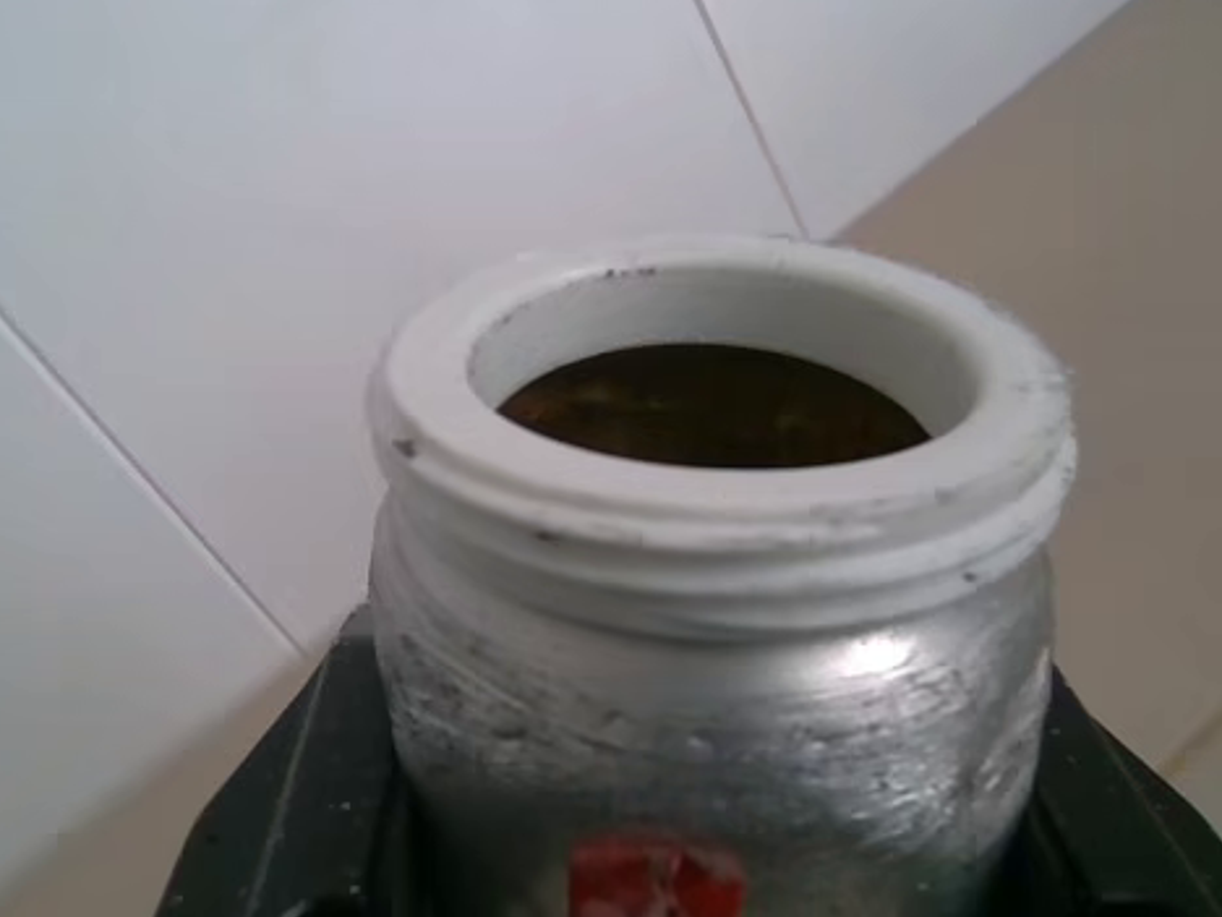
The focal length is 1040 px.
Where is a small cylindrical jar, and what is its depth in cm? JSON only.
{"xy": [782, 670], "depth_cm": 5.4}
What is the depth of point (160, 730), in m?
0.580
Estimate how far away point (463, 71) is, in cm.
55.7
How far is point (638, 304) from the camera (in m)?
0.070
